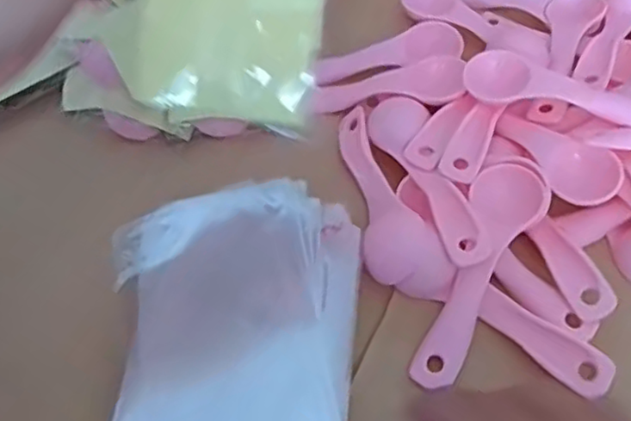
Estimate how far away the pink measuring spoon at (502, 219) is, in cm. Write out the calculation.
Edges: (526, 167), (411, 378)
True size across the view ≈ 11.1 cm
Size in the image = √((526 - 411)² + (378 - 167)²) = 240 px
Focal length ≈ 650 px
Distance = focal length × true size / size in the image = 650 × 11.1 / 240 = 30.1 cm
